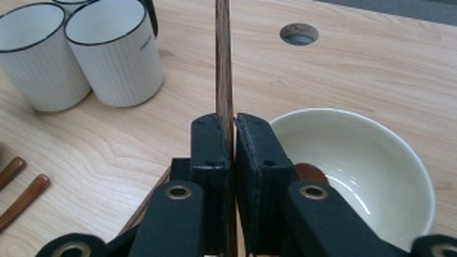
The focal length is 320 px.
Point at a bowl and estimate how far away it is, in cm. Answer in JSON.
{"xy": [362, 165], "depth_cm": 25.5}
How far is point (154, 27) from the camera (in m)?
0.409
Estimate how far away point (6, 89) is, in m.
0.424
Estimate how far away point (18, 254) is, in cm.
27.7
